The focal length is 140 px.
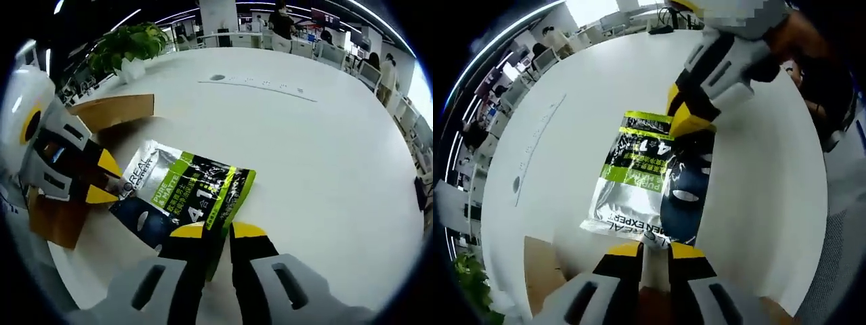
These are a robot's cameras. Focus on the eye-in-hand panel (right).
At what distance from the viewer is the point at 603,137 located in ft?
0.607

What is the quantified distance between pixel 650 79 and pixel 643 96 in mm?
52

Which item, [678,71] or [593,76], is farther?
[593,76]

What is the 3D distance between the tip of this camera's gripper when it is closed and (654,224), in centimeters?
1.2

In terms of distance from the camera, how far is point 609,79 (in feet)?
0.784

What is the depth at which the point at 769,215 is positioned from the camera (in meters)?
0.116

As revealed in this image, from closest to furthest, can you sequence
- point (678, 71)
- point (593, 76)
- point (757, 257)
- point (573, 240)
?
point (757, 257) → point (573, 240) → point (678, 71) → point (593, 76)

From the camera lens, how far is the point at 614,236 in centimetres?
13.8

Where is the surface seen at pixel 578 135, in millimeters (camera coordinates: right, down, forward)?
(-125, -66, 198)

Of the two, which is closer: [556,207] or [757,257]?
[757,257]

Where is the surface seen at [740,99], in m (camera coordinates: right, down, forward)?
(0.058, -0.054, 0.076)

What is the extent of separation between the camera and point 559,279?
7.6 centimetres

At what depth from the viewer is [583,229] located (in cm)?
14.9

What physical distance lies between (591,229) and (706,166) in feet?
0.484

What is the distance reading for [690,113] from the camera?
4.34 inches

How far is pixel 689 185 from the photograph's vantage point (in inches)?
5.59

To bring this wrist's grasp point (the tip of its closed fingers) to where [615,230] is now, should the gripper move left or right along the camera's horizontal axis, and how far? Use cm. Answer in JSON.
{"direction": "left", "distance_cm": 4.1}

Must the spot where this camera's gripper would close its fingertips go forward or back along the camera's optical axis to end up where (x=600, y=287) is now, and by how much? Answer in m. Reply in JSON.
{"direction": "back", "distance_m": 0.074}

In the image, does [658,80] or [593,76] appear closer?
[658,80]

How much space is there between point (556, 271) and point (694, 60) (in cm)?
23.5

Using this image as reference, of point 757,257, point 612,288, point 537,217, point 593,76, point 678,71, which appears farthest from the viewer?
point 593,76

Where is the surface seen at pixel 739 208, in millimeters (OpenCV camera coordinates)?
(86, 33, 126)

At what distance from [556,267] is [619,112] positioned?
215 millimetres

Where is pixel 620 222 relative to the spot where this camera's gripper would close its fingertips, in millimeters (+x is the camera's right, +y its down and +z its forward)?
(-35, -2, 17)

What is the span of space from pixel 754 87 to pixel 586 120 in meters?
0.303

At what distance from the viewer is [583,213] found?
0.513 feet

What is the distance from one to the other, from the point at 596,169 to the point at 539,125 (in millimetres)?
265
